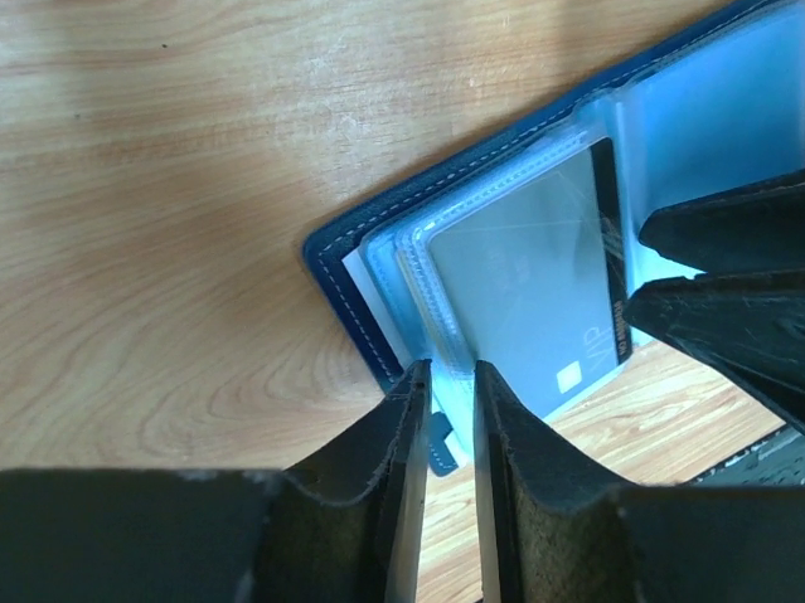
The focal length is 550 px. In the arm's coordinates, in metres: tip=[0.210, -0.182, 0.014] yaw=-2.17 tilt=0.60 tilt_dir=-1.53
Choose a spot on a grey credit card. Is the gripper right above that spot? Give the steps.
Grey credit card: pixel (529, 257)
Where the gripper would land: (447, 366)
Gap right in the image ≈ 0.024 m
Gap up in the image ≈ 0.029 m
Image right, in the arm's axes = (cos(yaw), sin(yaw)) = (cos(-2.17), sin(-2.17)) = (-0.564, -0.826)
Image up, in the arm's axes = (-sin(yaw), cos(yaw)) = (0.826, -0.564)
Move = gap right × image right + gap up × image up = 0.024 × (-0.564, -0.826) + 0.029 × (0.826, -0.564) = (0.010, -0.036) m
Target = tip + move = (0.210, -0.182) + (0.010, -0.036) = (0.220, -0.218) m
Distance to move = √(0.010² + (-0.036)²) = 0.037 m
Lined up (within 0.02 m)? 0.037 ≥ 0.02, so no
